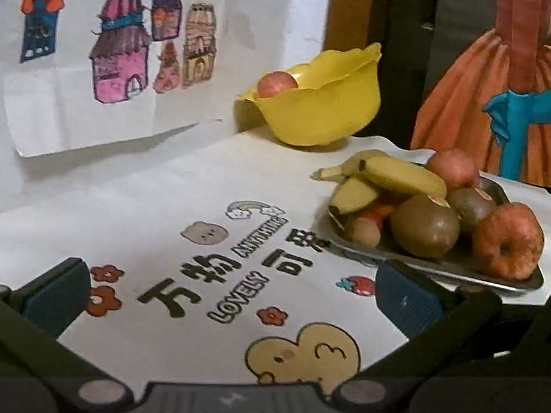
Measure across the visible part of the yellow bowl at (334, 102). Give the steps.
Physical size ≈ 16.3 cm
Edge pixels: (270, 128), (376, 73)
Size in pixels = √((376 - 270)² + (128 - 73)²) = 119 px
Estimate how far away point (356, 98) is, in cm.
56.3
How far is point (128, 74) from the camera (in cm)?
41.6
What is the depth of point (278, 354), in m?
0.219
